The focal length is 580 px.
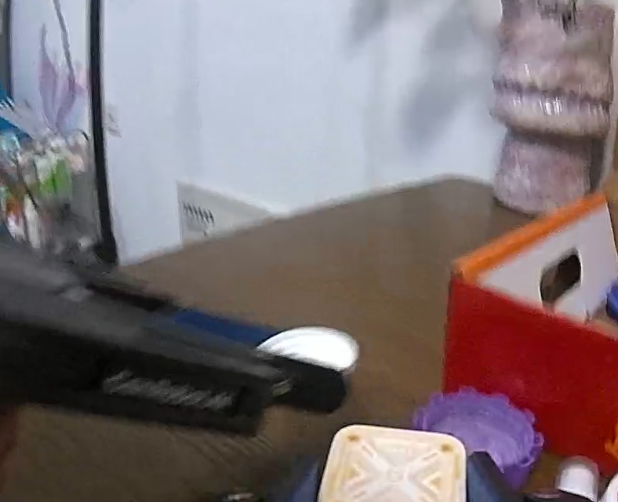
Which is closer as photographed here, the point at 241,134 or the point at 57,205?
the point at 241,134

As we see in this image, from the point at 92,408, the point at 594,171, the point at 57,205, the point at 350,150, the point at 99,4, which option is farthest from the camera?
the point at 57,205

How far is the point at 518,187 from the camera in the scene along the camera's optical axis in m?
0.597

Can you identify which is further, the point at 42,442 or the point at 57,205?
the point at 57,205

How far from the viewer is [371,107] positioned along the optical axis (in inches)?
34.42

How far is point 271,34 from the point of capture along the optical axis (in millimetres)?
1007

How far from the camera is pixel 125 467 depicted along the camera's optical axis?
9.36 inches

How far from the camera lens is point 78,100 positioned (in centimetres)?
173.5

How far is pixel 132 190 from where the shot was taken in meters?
1.554

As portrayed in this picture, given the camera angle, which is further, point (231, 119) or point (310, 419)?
point (231, 119)

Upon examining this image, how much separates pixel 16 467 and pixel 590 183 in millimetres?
598

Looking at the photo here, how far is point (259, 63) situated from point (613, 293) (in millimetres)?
834

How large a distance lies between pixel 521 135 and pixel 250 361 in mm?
510

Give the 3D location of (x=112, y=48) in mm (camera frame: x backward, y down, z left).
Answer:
(-1490, -568, 553)

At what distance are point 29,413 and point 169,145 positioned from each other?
114.4 centimetres

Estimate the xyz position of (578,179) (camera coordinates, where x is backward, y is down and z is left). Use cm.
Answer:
(-57.4, -8.3, -28.4)

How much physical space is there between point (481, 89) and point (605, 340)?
0.587 m

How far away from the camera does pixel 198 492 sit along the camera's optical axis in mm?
223

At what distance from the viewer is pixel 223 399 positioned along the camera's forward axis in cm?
14.6

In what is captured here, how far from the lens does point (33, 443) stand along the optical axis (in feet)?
0.826

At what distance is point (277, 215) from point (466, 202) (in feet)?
1.758

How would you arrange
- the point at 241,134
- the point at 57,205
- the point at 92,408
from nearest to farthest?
the point at 92,408 < the point at 241,134 < the point at 57,205

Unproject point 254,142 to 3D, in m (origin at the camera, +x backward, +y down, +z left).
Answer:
(-1.108, -0.209, 0.107)
